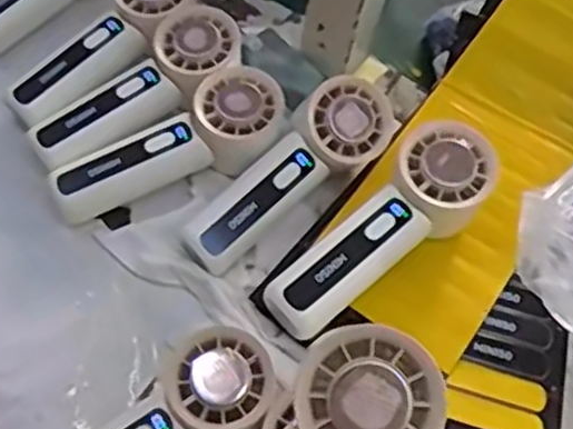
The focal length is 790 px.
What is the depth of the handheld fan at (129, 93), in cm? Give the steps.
Endpoints: (44, 166), (229, 17)
Physical span: about 15.8 cm
Span in pixels = sqrt((229 - 44)^2 + (166 - 17)^2) = 238 px
Depth = focal length * physical span / span in pixels = 790 * 15.8 / 238 = 52.4 cm
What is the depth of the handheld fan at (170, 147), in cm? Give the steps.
Endpoints: (64, 218), (280, 86)
Physical span: about 16.2 cm
Span in pixels = sqrt((280 - 64)^2 + (218 - 86)^2) = 253 px
Depth = focal length * physical span / span in pixels = 790 * 16.2 / 253 = 50.6 cm
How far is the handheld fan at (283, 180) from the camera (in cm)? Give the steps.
Endpoints: (203, 267), (380, 90)
Physical span: about 15.8 cm
Span in pixels = sqrt((380 - 203)^2 + (267 - 90)^2) = 250 px
Depth = focal length * physical span / span in pixels = 790 * 15.8 / 250 = 49.9 cm
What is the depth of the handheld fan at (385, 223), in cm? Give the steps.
Endpoints: (480, 133), (289, 336)
Physical span: about 16.1 cm
Span in pixels = sqrt((480 - 289)^2 + (336 - 133)^2) = 279 px
Depth = focal length * physical span / span in pixels = 790 * 16.1 / 279 = 45.6 cm
